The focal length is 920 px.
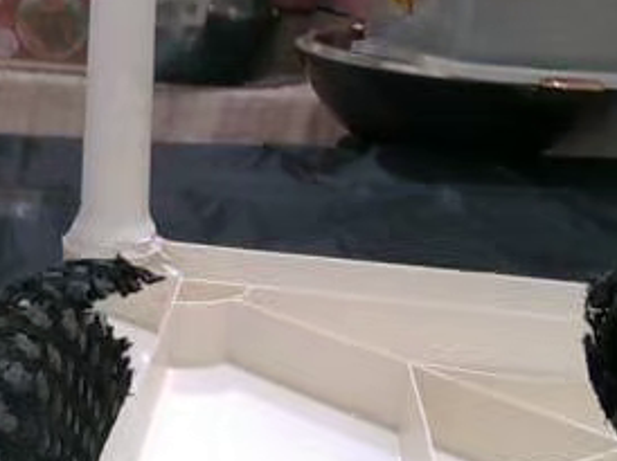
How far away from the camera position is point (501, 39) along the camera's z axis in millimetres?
964

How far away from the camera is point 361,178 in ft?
2.83

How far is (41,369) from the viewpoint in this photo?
7.8 cm

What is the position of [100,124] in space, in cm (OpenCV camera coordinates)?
(-11.6, -5.9, 50.2)

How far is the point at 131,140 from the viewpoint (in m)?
0.51

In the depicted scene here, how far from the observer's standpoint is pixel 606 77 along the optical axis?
98.2cm

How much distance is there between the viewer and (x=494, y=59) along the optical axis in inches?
38.21

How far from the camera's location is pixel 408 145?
101.3 cm

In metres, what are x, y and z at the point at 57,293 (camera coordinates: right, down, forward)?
(-0.024, 0.006, 0.087)

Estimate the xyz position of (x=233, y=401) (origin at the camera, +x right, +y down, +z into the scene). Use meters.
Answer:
(-0.037, 0.083, 0.439)

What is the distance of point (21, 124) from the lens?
1.24m

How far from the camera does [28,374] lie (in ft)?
0.25
